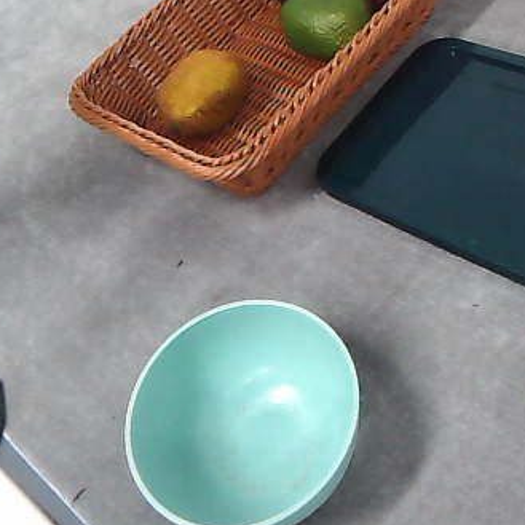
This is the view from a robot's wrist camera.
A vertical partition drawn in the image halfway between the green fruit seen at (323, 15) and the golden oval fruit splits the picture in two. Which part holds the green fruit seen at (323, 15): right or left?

right

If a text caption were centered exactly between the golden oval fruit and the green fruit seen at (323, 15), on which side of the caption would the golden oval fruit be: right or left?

left

